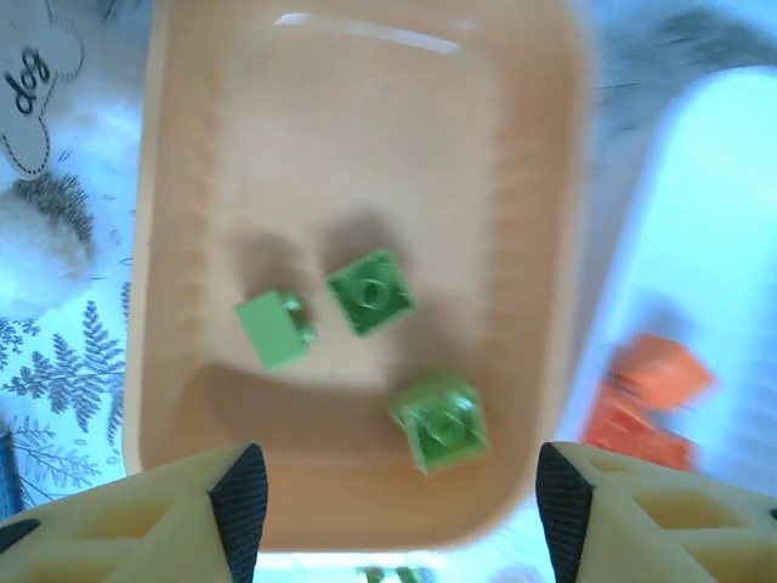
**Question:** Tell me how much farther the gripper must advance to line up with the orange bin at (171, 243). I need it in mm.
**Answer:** 103 mm.

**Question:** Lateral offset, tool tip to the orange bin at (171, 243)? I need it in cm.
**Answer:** Left by 9 cm.

